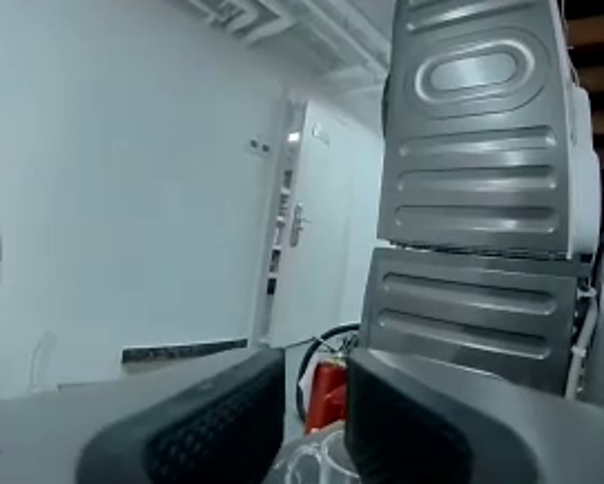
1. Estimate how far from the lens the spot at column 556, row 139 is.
0.6 meters
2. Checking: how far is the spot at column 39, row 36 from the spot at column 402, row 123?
1.8 meters
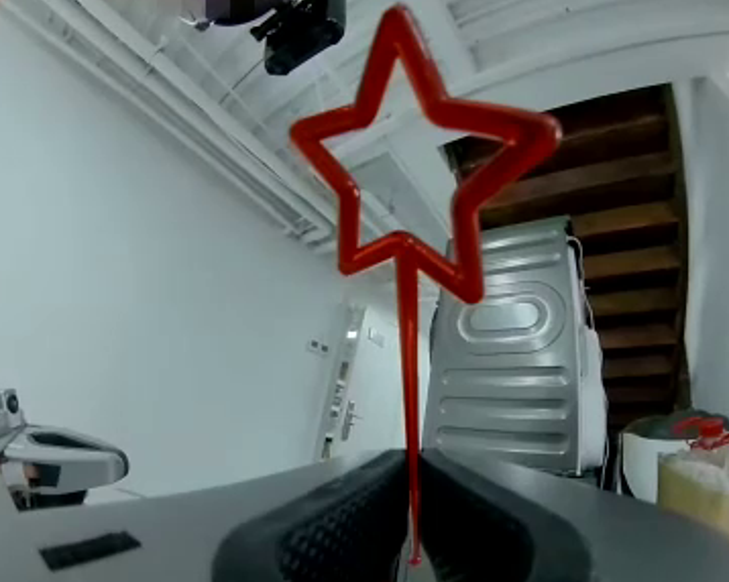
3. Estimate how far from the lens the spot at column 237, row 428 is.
1.9 meters
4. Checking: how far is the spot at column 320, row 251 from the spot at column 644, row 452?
2.5 meters
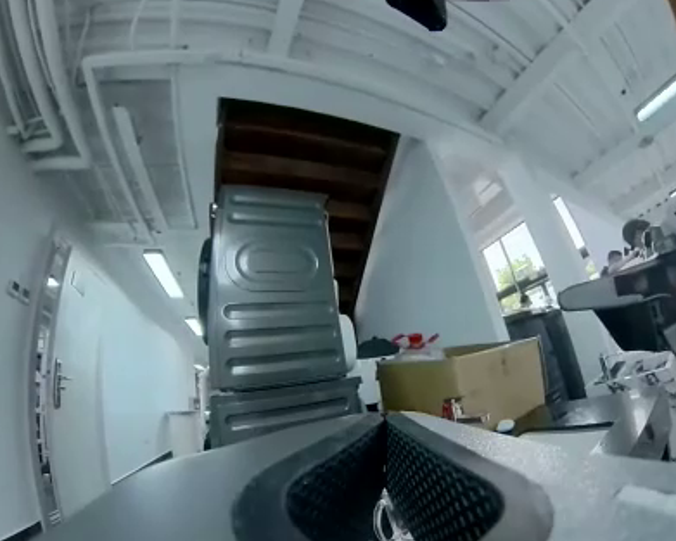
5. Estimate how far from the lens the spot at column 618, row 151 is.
1.9 meters
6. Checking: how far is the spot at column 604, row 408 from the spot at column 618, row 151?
3.4 meters
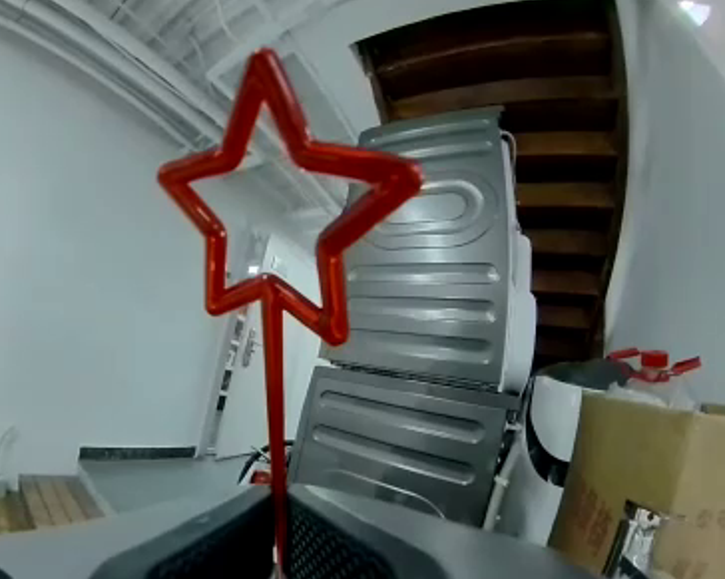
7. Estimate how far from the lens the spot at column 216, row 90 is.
1.6 meters
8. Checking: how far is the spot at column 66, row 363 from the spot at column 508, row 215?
2.1 meters
